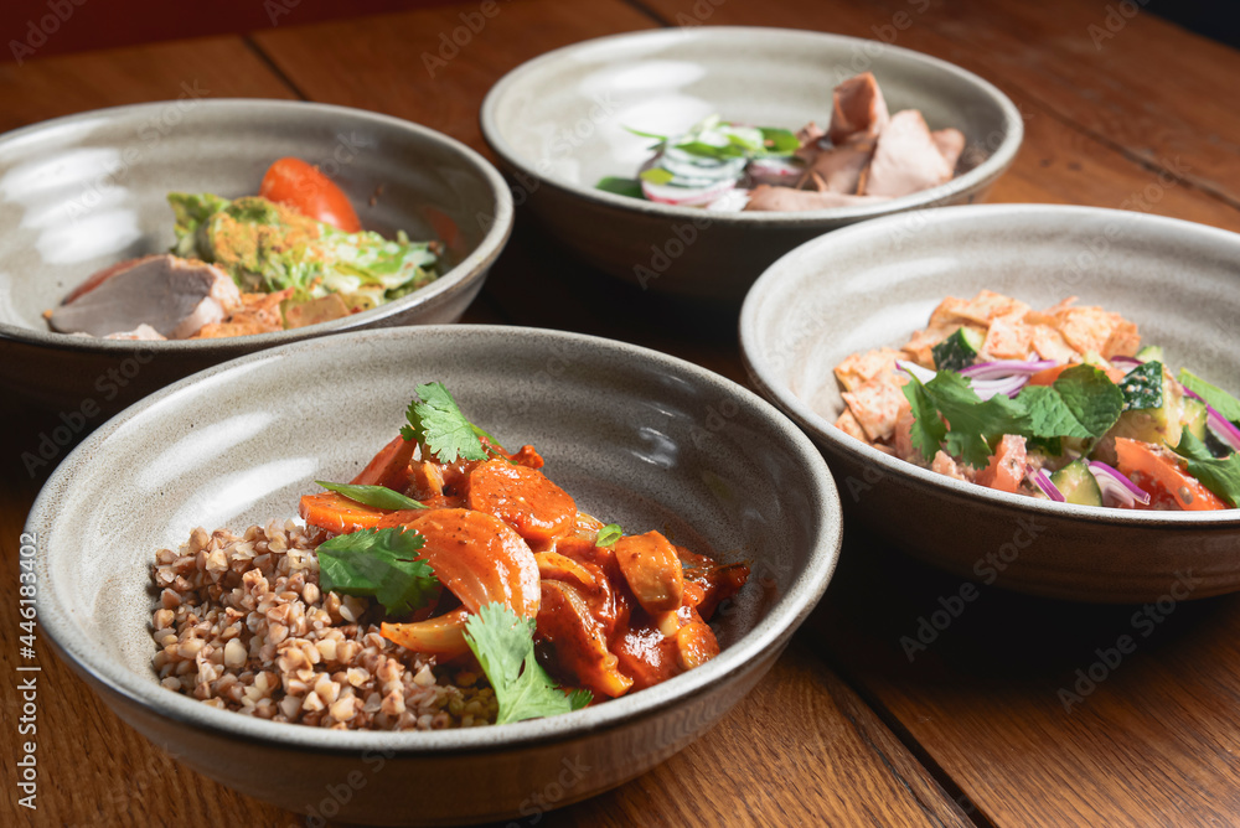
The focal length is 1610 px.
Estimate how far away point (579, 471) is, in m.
0.473
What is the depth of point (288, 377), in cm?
46.0
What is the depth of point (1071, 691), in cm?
42.5
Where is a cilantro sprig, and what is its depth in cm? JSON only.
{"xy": [1003, 414], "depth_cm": 46.7}
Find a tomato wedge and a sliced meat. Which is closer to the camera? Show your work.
Tomato wedge: pixel (1166, 475), depth ≈ 45.6 cm
Sliced meat: pixel (150, 300), depth ≈ 53.9 cm
Depths: 45.6 < 53.9
Answer: tomato wedge
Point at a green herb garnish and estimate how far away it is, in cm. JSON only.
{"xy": [516, 666], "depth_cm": 38.2}
